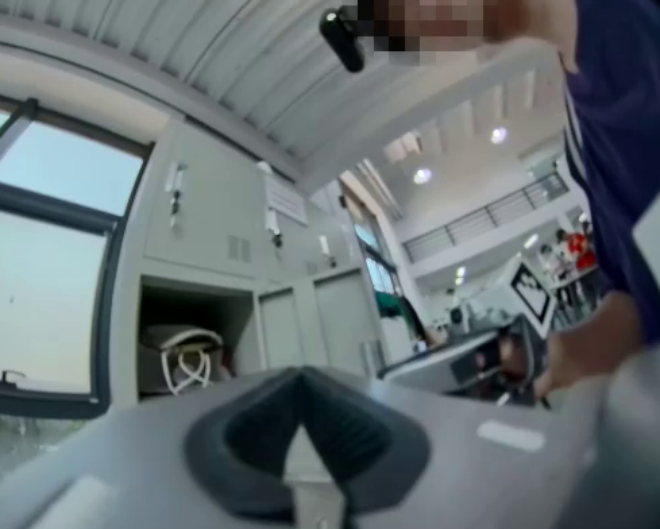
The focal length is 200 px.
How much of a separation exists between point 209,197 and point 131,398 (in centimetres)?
43.8

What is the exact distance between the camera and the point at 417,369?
139 millimetres

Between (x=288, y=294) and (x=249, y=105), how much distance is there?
1.587 metres

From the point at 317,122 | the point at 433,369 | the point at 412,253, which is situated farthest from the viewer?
the point at 412,253

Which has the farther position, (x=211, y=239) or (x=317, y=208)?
(x=317, y=208)

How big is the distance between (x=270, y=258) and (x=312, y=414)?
472mm

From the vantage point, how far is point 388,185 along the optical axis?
19.375 feet

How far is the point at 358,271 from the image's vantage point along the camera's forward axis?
40.7 centimetres

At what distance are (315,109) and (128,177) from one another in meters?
1.450

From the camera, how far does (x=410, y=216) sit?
606.2 cm

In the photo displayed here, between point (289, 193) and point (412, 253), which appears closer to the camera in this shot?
point (289, 193)

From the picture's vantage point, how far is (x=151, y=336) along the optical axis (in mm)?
344

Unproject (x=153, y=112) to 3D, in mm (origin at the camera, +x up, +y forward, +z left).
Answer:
(951, 782, 1032)

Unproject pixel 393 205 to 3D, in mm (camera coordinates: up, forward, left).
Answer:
(1787, 6104, -1963)

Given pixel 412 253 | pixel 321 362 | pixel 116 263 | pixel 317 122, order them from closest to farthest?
pixel 321 362 → pixel 116 263 → pixel 317 122 → pixel 412 253

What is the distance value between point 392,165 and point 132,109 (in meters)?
5.482

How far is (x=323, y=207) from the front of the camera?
88.76 inches

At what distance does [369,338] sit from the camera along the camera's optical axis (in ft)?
1.200

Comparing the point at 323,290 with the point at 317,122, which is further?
the point at 317,122

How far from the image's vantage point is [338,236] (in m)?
0.999

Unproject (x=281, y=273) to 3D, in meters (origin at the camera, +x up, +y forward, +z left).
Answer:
(-0.024, 0.542, 0.132)

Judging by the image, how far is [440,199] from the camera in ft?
18.462

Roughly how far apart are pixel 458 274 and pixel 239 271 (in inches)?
269.31
